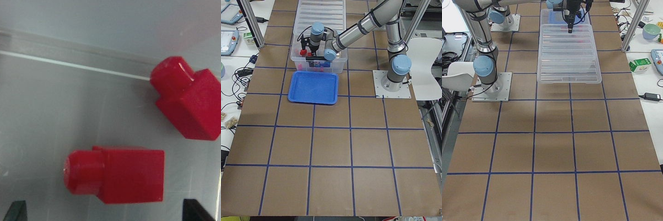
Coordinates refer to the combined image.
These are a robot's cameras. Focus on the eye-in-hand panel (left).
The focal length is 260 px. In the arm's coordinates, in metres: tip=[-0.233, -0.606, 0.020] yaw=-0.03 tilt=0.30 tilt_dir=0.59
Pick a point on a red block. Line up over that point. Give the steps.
Red block: pixel (117, 174)
Spot straight below the gripper: (94, 197)
Gap right in the image ~ 0.003 m
Gap up in the image ~ 0.022 m
Image right, in the arm's axes = (cos(yaw), sin(yaw)) = (cos(-0.03), sin(-0.03)) = (1.000, -0.030)
Image up, in the arm's axes = (-sin(yaw), cos(yaw)) = (0.030, 1.000)
Move = gap right * image right + gap up * image up = 0.003 * (1.000, -0.030) + 0.022 * (0.030, 1.000) = (0.004, 0.022) m
New position = tip + move = (-0.233, -0.606) + (0.004, 0.022) = (-0.229, -0.584) m
Length of the move = sqrt(0.004**2 + 0.022**2) = 0.022 m
Lined up before moving (within 0.02 m)? 0.022 >= 0.02, so no
